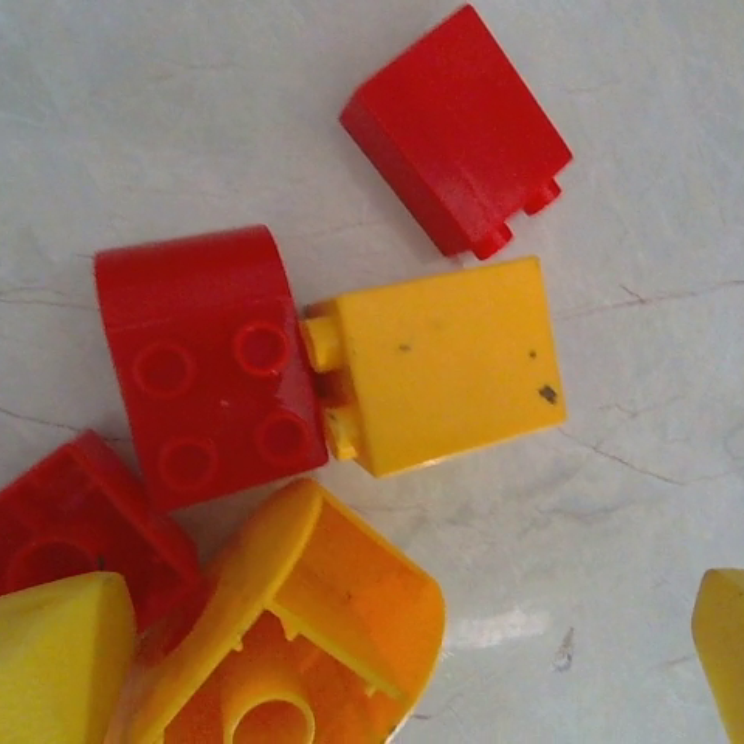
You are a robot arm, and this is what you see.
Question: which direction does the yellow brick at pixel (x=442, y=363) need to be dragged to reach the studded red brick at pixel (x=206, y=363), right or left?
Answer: left

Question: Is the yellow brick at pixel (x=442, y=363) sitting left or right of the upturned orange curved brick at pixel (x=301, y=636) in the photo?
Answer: right

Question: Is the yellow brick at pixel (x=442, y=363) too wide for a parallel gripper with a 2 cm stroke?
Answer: yes

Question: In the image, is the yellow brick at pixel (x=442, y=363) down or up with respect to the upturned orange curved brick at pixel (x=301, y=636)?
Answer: up

